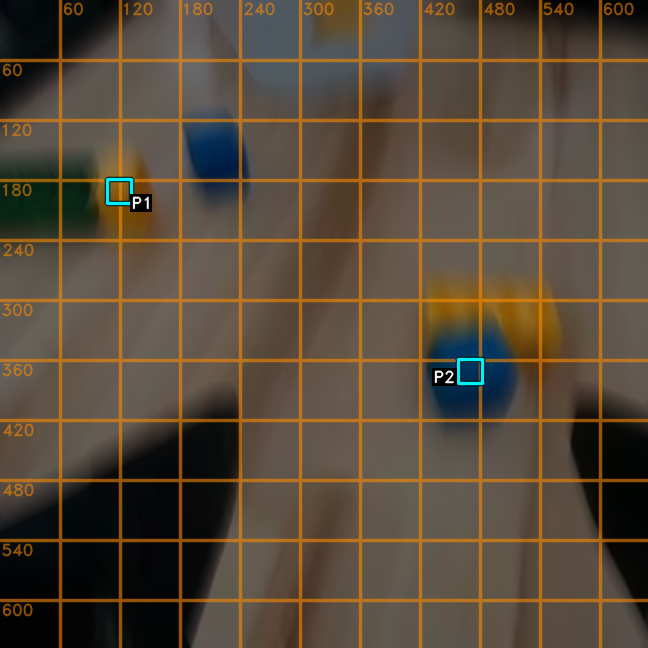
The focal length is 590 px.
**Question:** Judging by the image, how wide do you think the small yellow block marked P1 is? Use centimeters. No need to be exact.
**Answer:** 3 centimeters

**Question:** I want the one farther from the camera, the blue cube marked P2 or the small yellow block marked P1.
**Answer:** the small yellow block

